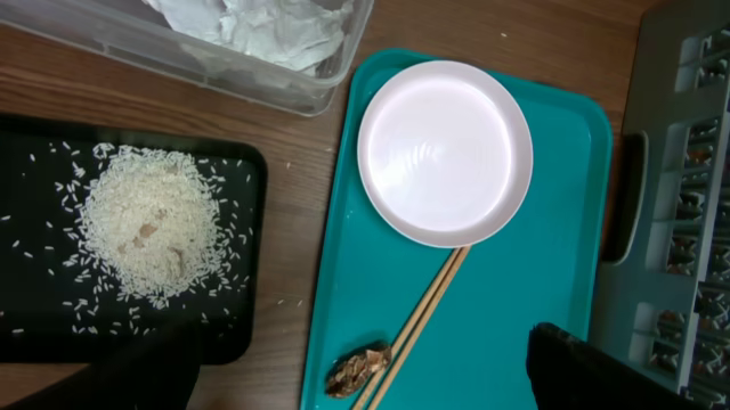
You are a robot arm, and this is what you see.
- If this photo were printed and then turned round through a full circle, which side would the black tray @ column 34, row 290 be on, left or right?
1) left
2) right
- 1
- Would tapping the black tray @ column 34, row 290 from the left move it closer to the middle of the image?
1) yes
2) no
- 1
